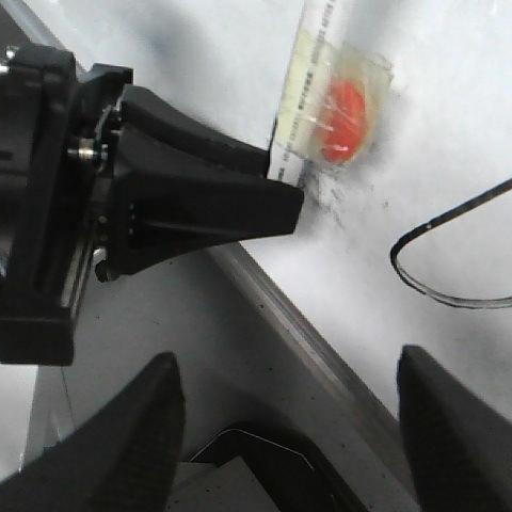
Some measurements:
For this image, determine the depth of the whiteboard at (456,133). -> 17.9 cm
Report the whiteboard at (456,133)'s offset above or below the gripper's aim line in the gripper frame. -> up by 4.4 cm
Is the whiteboard at (456,133) leftwards compared to the claw? Yes or no? -> no
